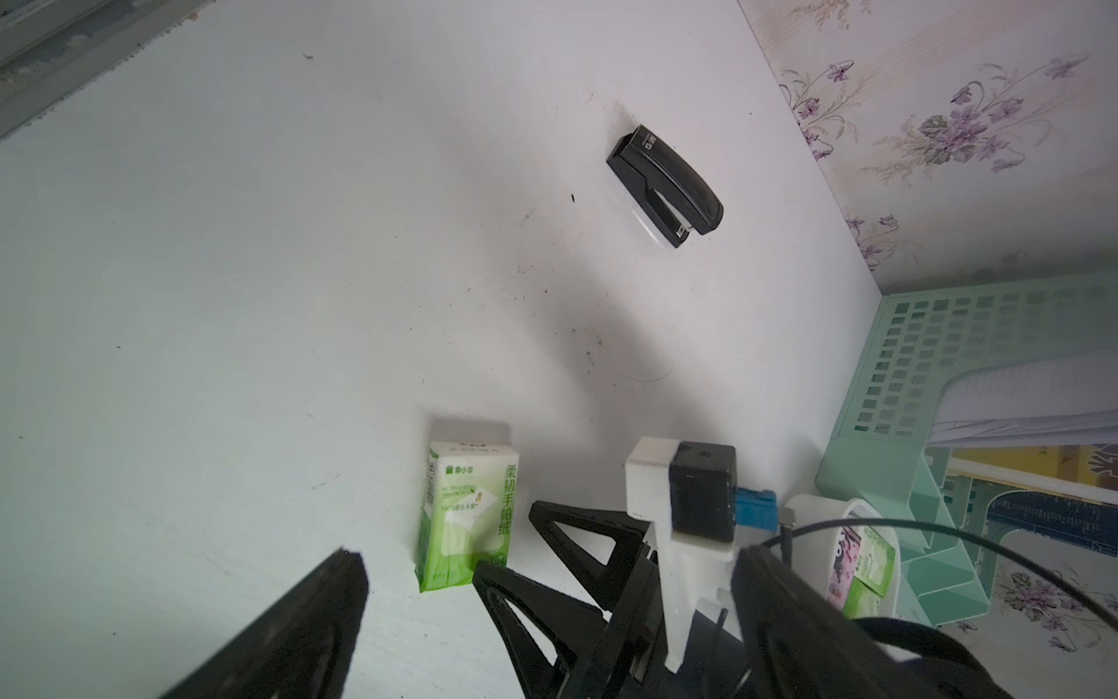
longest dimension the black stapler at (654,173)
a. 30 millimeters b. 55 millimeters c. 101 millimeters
c
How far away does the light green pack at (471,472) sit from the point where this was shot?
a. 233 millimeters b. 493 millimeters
a
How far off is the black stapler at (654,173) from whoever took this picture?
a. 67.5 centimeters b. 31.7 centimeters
b
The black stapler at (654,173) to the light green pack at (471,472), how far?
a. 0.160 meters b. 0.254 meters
b
